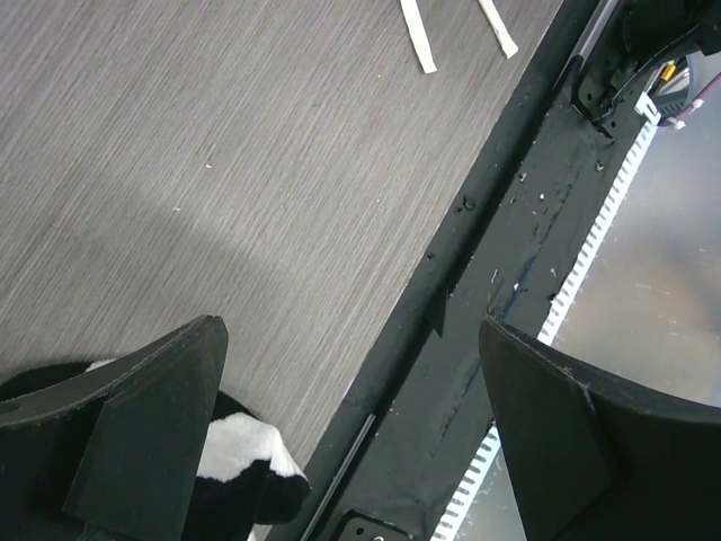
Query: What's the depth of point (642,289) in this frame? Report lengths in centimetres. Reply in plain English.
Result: From the lens, point (642,289) is about 47.4 centimetres away.
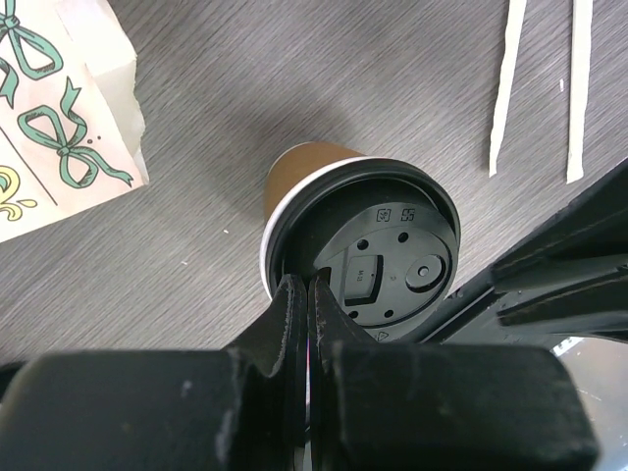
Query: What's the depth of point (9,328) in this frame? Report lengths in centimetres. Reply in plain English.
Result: From the lens, point (9,328) is about 24.3 centimetres away.
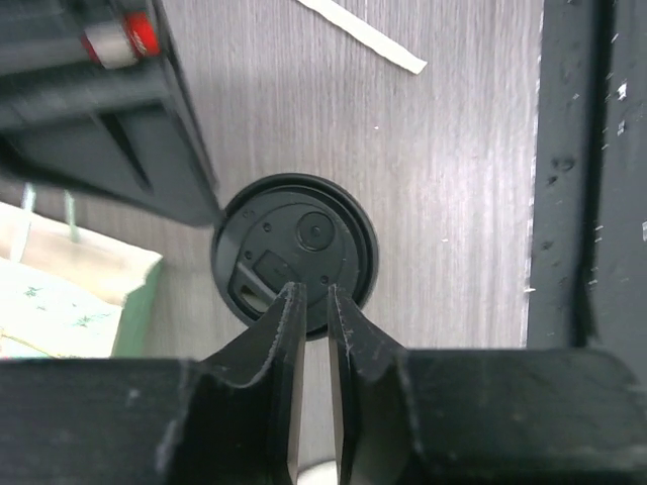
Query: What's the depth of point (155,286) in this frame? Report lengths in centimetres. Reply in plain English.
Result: From the lens, point (155,286) is about 31.0 centimetres away.
